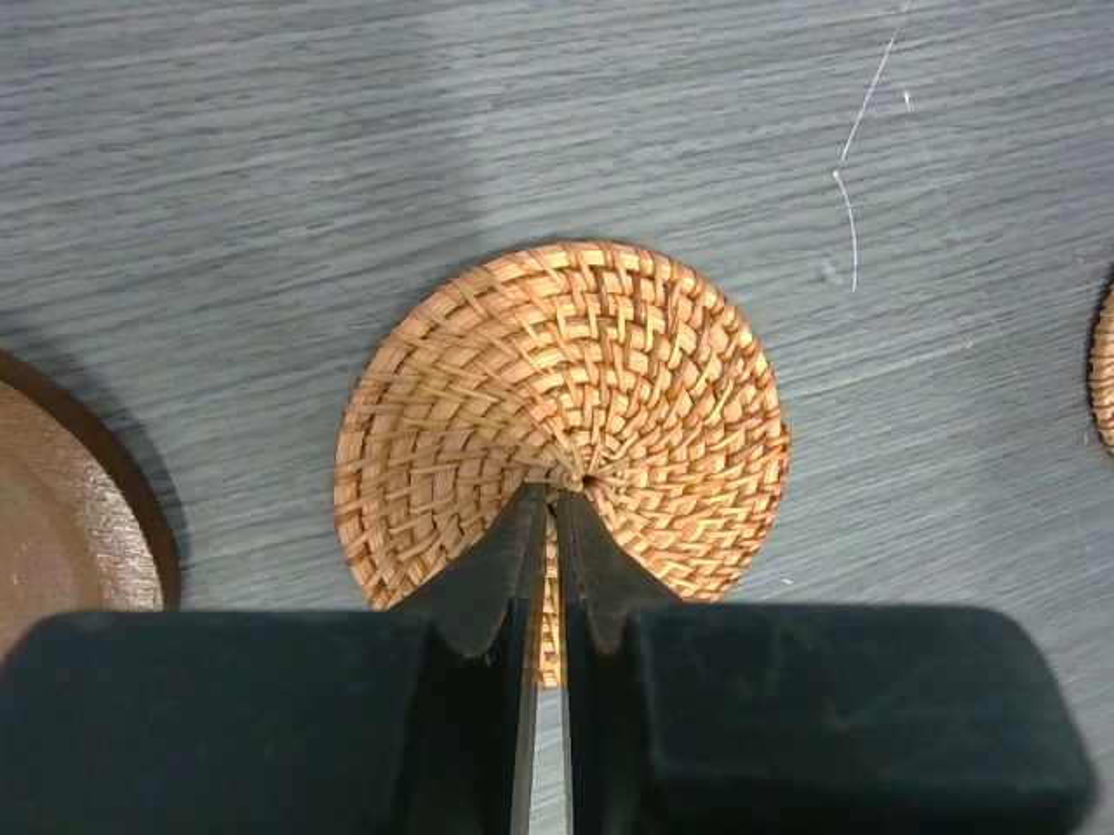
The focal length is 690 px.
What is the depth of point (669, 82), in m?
0.14
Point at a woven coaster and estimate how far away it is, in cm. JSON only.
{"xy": [589, 366], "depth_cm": 14.5}
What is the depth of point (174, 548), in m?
0.14
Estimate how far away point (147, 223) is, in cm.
12.1
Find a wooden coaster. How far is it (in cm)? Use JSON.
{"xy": [87, 540], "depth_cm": 12.6}
